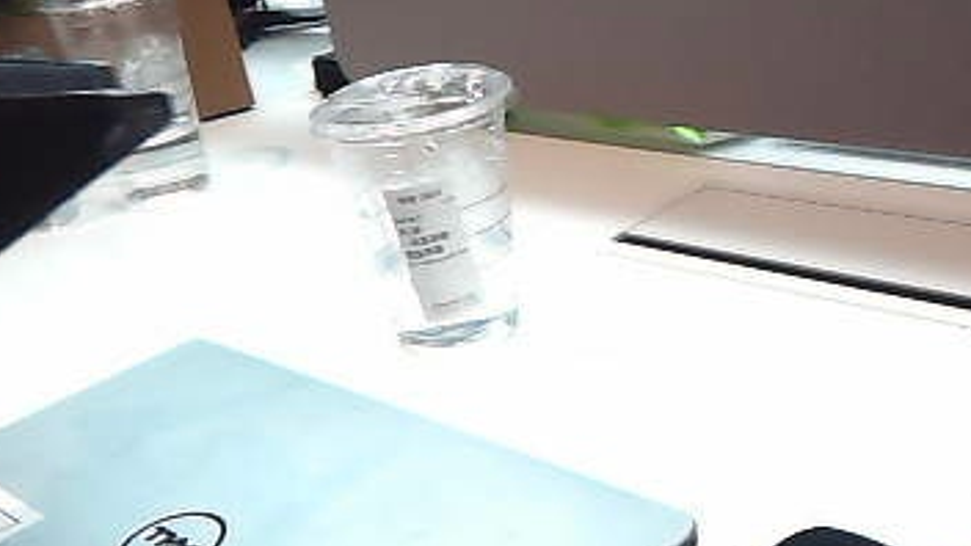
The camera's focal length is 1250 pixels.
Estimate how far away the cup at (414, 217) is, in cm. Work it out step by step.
True span ≈ 13.4 cm
Edge pixels: (411, 67), (418, 343)
Span in pixels = √((418 − 411)² + (343 − 67)²) = 276 px
Depth = focal length × true span / span in pixels = 1250 × 13.4 / 276 = 60.7 cm
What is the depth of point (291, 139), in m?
1.03
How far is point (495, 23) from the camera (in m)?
0.91
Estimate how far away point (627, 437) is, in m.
0.52
